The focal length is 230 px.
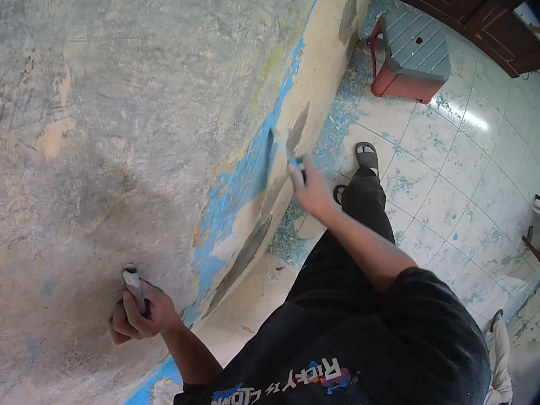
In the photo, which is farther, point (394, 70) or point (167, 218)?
point (394, 70)

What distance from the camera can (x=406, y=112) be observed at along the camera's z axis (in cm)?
103.0

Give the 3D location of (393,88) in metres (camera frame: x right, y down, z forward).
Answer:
(0.591, -0.526, 0.843)

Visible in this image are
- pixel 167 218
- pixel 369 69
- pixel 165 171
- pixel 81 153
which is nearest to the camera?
pixel 81 153

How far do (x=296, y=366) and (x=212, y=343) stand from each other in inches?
33.01

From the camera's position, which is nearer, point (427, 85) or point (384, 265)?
point (384, 265)

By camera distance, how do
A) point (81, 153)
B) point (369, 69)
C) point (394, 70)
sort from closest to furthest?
point (81, 153) → point (394, 70) → point (369, 69)

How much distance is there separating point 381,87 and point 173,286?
1.20 metres

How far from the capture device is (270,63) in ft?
1.02

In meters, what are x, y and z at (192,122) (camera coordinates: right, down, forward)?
(-0.084, -0.089, 0.230)

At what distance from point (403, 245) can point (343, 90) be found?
0.99 m

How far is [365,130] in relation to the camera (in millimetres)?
1150

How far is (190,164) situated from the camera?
10.54 inches

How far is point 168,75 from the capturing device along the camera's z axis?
161 millimetres

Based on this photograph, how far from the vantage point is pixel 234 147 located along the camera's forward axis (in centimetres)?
35.5

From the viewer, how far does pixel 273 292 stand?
128.1 centimetres

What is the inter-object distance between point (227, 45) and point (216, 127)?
0.11m

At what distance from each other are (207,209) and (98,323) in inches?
10.29

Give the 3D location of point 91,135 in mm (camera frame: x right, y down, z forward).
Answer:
(-127, -50, 121)

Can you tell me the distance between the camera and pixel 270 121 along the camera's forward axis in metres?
0.44

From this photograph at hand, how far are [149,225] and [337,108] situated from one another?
1.19 metres

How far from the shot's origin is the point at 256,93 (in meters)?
0.33

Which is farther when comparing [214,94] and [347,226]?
[347,226]
